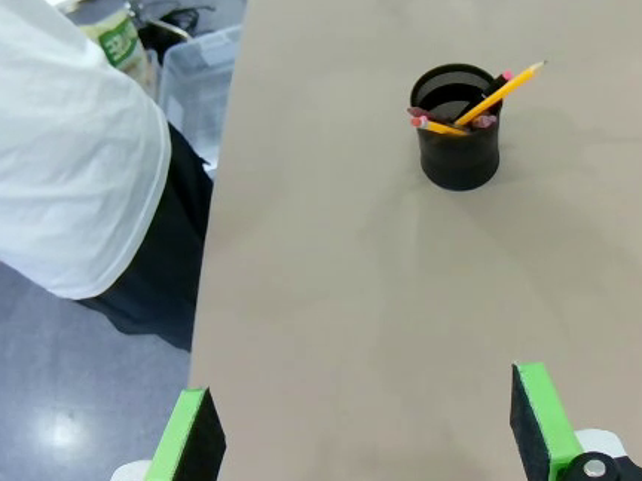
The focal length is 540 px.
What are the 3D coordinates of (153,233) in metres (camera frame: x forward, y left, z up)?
(0.768, 0.246, 0.010)

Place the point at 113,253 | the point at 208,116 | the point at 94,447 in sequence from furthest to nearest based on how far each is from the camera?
the point at 208,116 → the point at 94,447 → the point at 113,253

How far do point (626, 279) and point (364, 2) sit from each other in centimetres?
47.6

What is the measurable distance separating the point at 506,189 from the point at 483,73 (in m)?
0.121

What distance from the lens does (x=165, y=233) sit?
0.793 meters

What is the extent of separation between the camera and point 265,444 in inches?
18.90

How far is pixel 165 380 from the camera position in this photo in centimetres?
156.3

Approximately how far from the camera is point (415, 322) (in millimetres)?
489

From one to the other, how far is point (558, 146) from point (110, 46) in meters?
1.623

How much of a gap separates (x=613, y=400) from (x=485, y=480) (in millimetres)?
133

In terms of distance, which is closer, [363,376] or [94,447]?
[363,376]

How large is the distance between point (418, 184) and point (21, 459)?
70.12 inches

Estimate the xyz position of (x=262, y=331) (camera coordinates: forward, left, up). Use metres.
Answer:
(0.525, 0.058, -0.090)

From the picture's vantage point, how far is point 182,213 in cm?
83.8

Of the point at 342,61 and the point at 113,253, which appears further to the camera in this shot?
the point at 113,253

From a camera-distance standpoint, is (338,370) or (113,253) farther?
(113,253)

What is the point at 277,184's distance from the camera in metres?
0.587

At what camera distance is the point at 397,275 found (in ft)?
1.676

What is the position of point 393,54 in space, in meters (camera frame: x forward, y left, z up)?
(0.619, -0.085, 0.225)

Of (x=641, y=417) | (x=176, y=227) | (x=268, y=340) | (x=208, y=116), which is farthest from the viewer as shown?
(x=208, y=116)

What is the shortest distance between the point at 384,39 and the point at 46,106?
1.348 feet

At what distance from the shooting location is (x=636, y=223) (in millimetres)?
464

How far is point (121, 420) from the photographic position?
1556 millimetres
